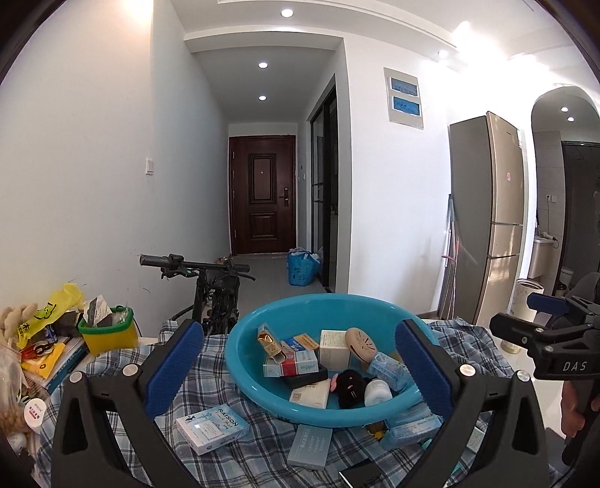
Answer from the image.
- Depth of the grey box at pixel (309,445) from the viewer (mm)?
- It's about 218 millimetres away.
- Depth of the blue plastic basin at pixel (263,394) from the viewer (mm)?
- It's about 227 millimetres away.
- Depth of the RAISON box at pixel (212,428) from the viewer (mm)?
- It's about 220 millimetres away.
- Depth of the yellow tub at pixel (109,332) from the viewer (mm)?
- It's about 326 millimetres away.
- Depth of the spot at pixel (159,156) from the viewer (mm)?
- It's about 1170 millimetres away.
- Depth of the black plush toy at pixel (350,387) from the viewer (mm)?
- It's about 306 millimetres away.
